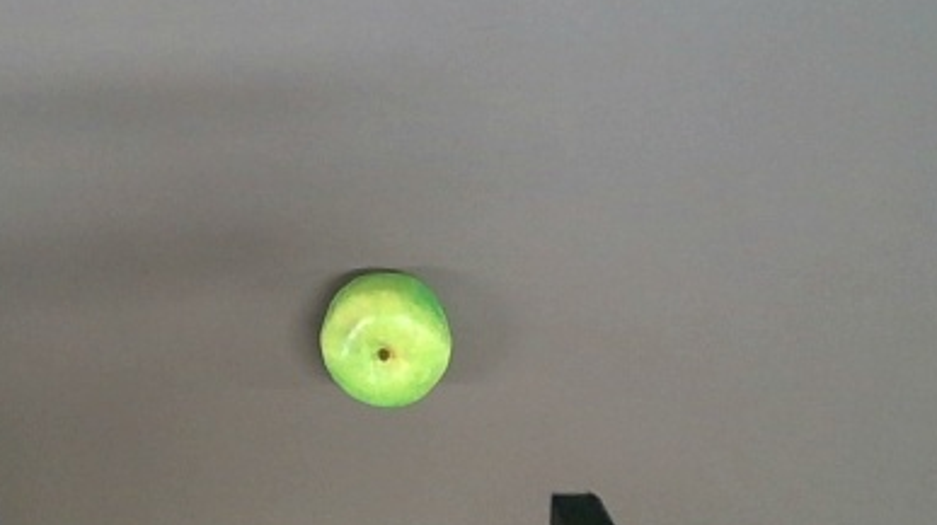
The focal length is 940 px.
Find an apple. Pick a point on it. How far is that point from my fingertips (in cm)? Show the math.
Where the fingertips would meet: pixel (275, 514), depth: about 16.4 cm
Apple: pixel (383, 332), depth: about 55.9 cm
Forward = object depth - fingertip depth = 55.9 - 16.4 = 39.5 cm
Right of the fingertips: about 3.8 cm
Down from the fingertips: about 3.5 cm
Total distance = sqrt(forward^2 + right^2 + down^2) = sqrt(39.5^2 + 3.8^2 + 3.5^2) = 39.8 cm
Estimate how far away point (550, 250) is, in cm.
61.1
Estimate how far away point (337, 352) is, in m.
0.564
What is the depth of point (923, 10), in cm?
56.8
